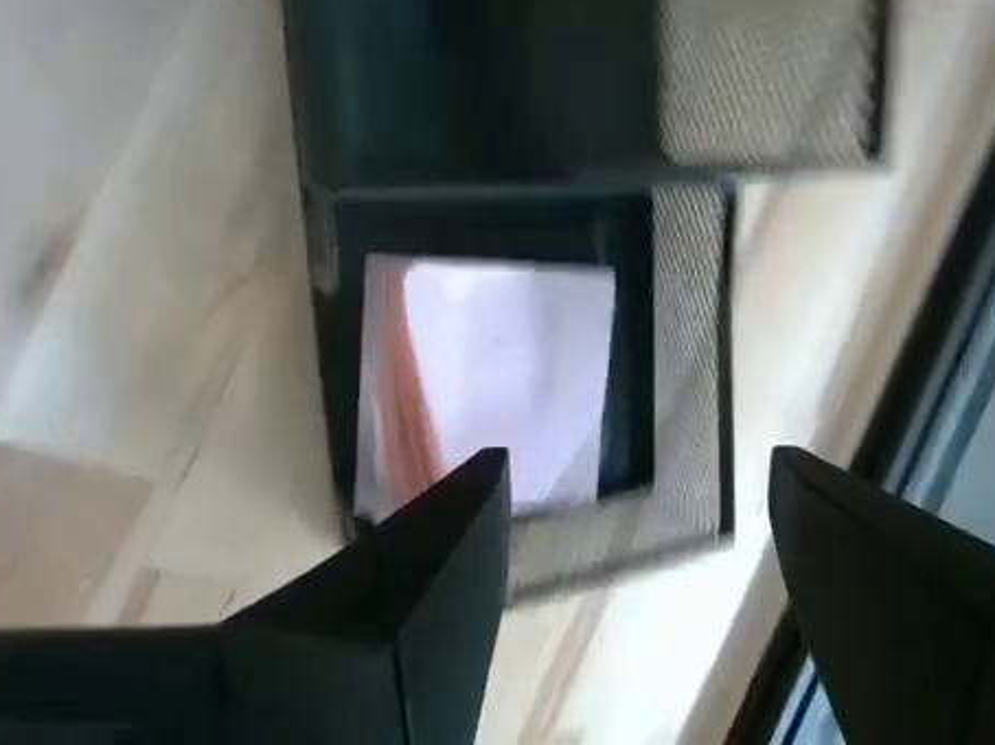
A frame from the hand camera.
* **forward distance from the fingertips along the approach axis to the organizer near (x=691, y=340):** 13.6 centimetres.
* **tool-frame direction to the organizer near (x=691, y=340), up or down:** Down.
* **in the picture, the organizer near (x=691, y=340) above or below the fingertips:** Above.
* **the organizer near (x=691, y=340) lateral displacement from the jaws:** 2.6 centimetres to the right.
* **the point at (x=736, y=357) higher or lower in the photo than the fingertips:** Higher.
